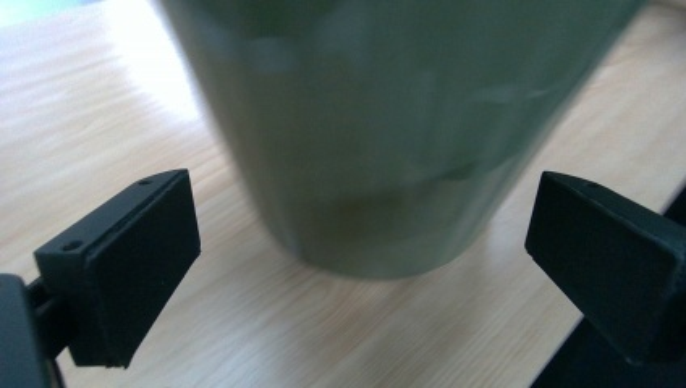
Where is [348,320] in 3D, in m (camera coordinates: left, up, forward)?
(-0.004, -0.064, 0.175)

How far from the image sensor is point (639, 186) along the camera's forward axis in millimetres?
229

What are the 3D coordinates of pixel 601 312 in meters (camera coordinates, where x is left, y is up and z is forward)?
(-0.053, -0.024, 0.070)

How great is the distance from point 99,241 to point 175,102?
27.0 centimetres

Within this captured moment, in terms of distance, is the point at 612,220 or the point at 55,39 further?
the point at 55,39

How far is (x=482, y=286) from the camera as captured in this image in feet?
0.607

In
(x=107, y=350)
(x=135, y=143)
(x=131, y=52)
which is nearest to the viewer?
(x=107, y=350)

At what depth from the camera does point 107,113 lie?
29.0 cm

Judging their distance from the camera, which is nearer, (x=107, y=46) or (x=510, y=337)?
(x=510, y=337)

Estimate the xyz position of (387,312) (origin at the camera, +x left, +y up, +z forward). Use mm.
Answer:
(-23, -61, 177)

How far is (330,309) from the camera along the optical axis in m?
0.178

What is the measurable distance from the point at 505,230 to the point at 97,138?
301 mm

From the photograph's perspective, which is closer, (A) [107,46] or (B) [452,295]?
(B) [452,295]

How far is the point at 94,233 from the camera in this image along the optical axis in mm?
63

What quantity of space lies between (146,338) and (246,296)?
51 millimetres

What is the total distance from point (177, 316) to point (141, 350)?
2.1cm

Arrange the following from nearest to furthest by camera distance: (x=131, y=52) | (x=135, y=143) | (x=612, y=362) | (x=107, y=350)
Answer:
(x=107, y=350), (x=612, y=362), (x=135, y=143), (x=131, y=52)

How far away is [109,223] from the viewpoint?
0.066 meters

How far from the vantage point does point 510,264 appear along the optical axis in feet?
0.636

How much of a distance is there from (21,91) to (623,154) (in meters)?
0.500

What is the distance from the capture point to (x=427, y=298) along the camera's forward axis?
0.181 meters

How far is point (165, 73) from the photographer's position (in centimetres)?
33.0

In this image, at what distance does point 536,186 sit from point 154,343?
24.0 centimetres
